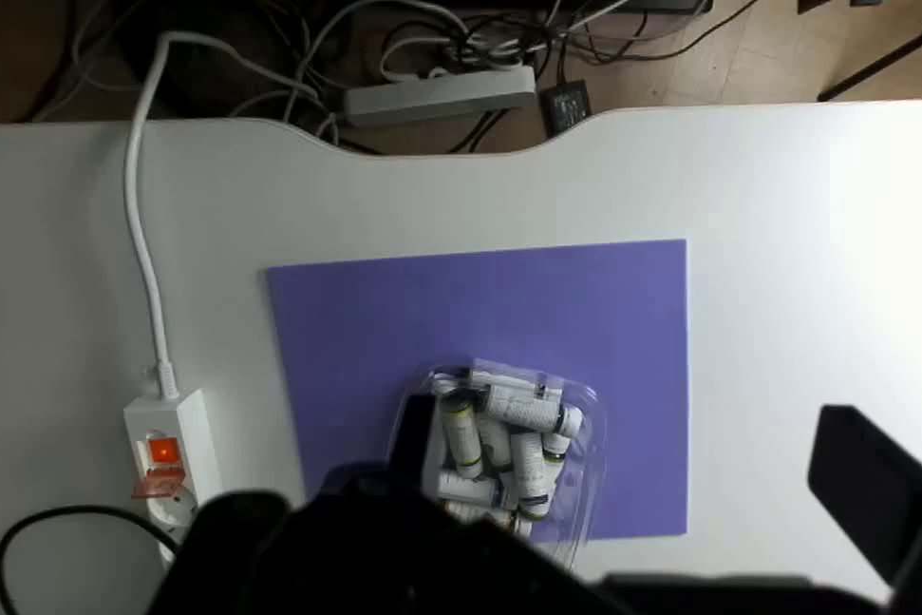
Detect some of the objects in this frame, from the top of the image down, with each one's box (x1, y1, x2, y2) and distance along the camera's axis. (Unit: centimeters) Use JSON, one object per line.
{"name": "white power strip", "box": [343, 66, 536, 127], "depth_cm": 131.6}
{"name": "black power adapter", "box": [539, 80, 592, 139], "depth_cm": 136.6}
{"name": "purple foam sheet", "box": [268, 240, 688, 539], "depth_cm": 55.3}
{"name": "clear plastic container", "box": [409, 359, 606, 567], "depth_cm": 60.3}
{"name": "small white bottle", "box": [467, 367, 563, 402], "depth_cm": 54.7}
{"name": "small white bottle", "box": [481, 385, 583, 438], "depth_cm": 52.7}
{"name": "white power adapter", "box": [124, 390, 222, 537], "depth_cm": 55.3}
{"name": "small white bottle", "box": [440, 390, 482, 479], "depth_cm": 52.9}
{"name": "small white bottle", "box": [476, 413, 517, 510], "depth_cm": 55.6}
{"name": "small white bottle", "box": [510, 429, 551, 519], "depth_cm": 55.5}

